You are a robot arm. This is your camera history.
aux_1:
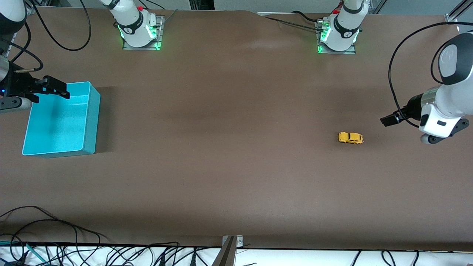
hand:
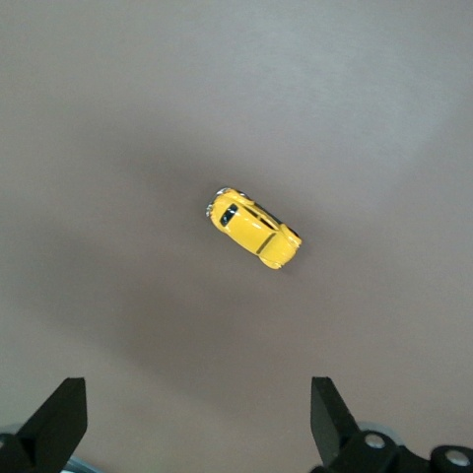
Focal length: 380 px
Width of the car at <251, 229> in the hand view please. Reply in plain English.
Looks like 4.5 cm.
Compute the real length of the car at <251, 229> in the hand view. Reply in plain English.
Somewhere around 10.7 cm.
